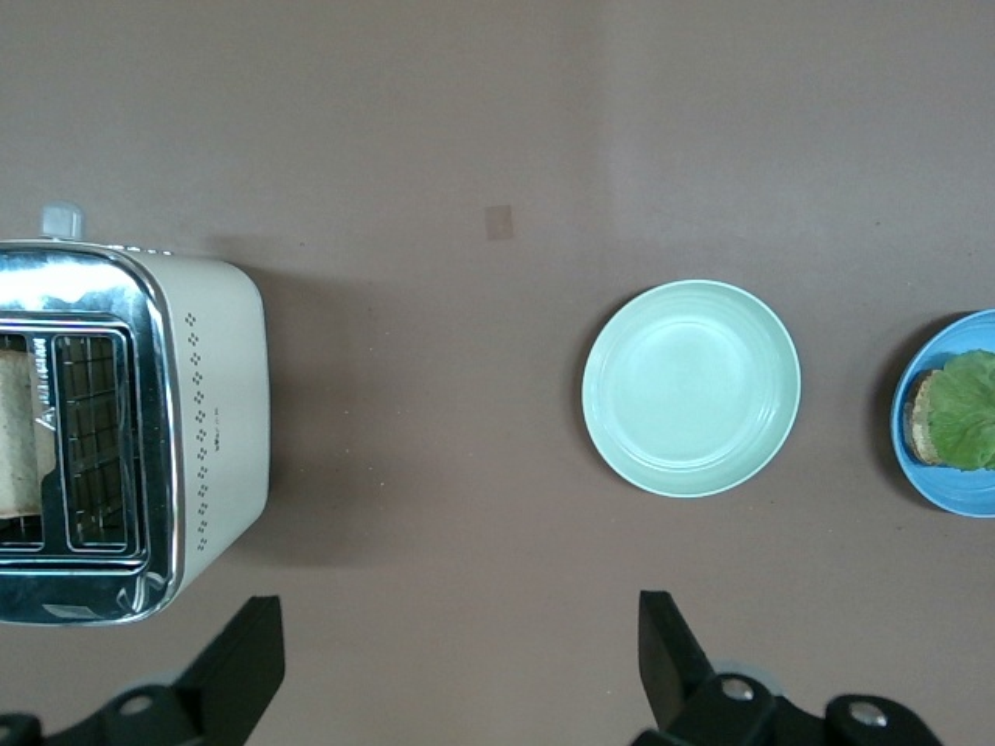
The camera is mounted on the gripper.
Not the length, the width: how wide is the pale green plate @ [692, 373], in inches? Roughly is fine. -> 8 inches
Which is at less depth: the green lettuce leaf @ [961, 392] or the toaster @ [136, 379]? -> the toaster
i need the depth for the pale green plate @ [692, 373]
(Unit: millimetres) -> 557 millimetres
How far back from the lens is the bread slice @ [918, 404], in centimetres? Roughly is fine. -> 56 centimetres
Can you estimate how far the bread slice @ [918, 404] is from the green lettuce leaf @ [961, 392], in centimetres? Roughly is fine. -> 3 centimetres
